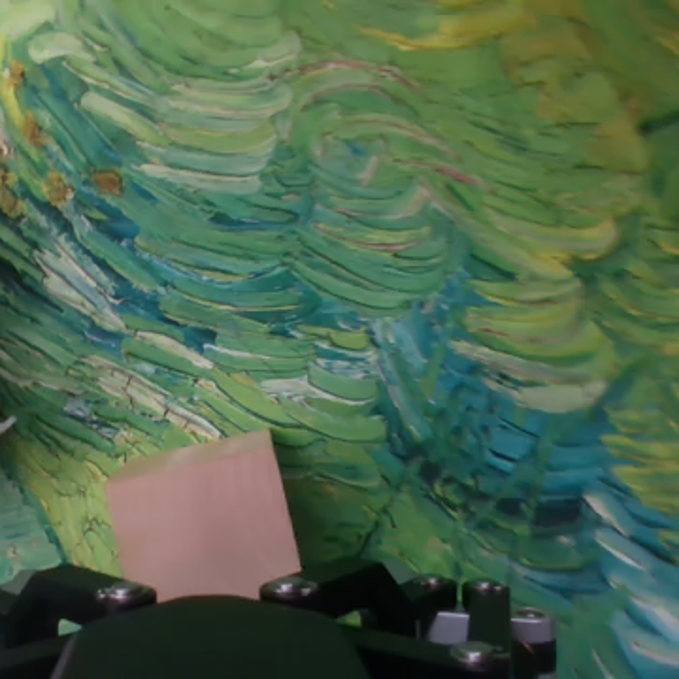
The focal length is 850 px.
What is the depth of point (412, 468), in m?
0.346
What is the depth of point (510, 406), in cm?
34.5
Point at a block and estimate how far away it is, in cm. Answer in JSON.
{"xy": [202, 525], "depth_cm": 28.8}
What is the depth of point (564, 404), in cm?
34.4
